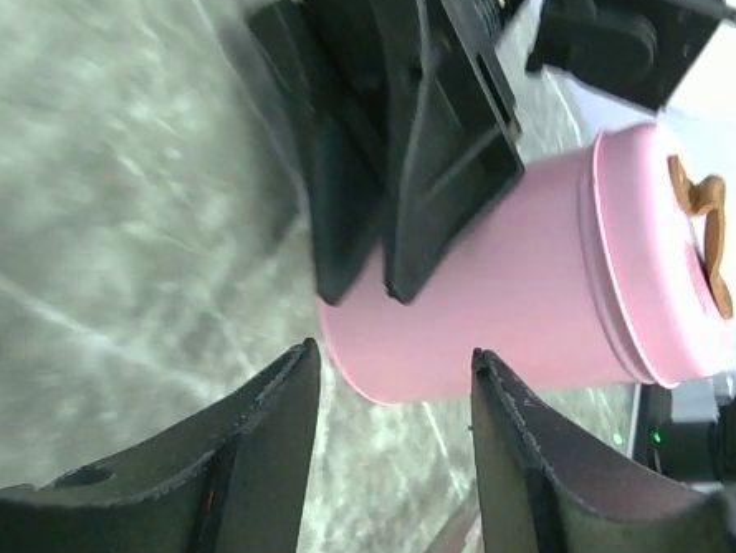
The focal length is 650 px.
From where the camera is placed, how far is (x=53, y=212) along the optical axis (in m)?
0.23

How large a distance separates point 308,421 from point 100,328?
0.12 meters

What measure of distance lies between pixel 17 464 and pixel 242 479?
14.7 centimetres

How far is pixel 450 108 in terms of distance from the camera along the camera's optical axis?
25.0 cm

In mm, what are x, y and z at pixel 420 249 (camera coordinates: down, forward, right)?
(-10, 240, 20)

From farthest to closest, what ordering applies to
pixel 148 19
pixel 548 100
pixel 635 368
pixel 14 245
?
pixel 548 100
pixel 148 19
pixel 635 368
pixel 14 245

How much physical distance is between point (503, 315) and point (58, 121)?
0.18m

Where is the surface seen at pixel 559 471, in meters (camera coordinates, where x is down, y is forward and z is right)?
(0.024, 0.077, 0.024)

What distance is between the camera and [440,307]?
274mm

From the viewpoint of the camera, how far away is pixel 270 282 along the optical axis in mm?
294

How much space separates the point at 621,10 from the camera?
0.905 feet

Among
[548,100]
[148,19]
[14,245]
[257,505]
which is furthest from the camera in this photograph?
[548,100]

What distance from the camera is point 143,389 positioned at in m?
0.24

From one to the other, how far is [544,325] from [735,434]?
41.9 cm

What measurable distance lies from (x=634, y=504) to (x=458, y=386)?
263mm

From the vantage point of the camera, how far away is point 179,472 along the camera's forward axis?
7.8 cm

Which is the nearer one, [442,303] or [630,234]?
[630,234]

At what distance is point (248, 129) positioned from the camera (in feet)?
0.98

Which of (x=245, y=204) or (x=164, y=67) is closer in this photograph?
(x=164, y=67)

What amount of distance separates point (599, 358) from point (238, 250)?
0.16 meters

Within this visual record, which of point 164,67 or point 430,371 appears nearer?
point 164,67

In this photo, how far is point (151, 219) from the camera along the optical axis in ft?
0.83

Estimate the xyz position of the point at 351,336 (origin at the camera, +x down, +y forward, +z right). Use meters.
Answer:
(0.028, 0.306, -0.007)
